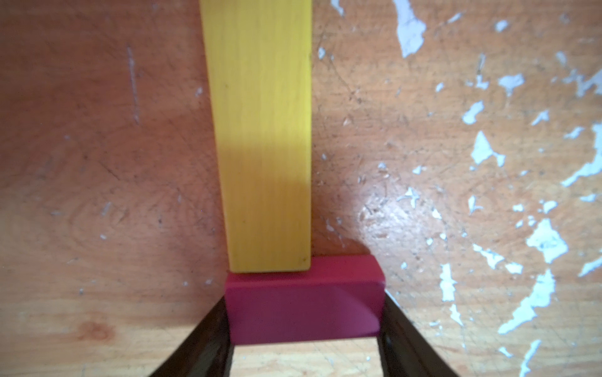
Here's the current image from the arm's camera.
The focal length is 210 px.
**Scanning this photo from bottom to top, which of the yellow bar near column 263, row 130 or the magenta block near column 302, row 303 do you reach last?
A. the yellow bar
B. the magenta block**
A. the yellow bar

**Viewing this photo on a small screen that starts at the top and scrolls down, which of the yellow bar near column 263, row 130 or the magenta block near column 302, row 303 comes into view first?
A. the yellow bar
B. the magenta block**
A. the yellow bar

